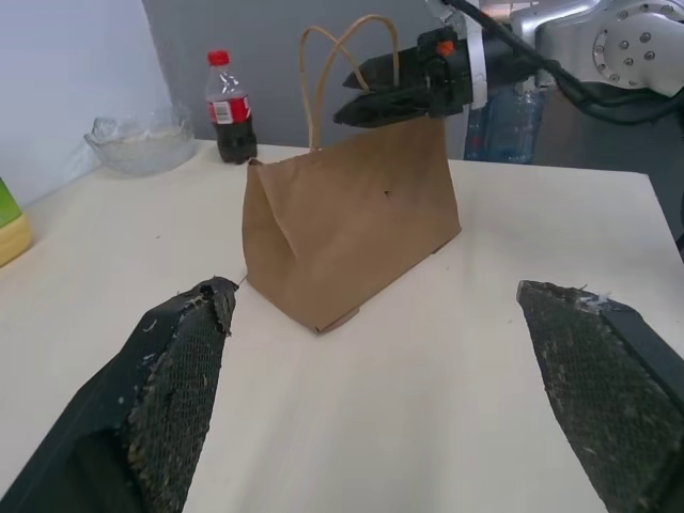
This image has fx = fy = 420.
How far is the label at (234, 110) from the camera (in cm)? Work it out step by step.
True size ≈ 5.6 cm
Endpoints: (210, 114), (249, 108)
Size in the image = √((249 − 210)² + (114 − 108)²) = 39 px
Distance from the camera = focal length × true size / size in the image = 420 × 5.6 / 39 = 60.3 cm
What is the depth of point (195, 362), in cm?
7.8
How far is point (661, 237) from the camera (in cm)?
41.1
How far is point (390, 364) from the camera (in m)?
0.316
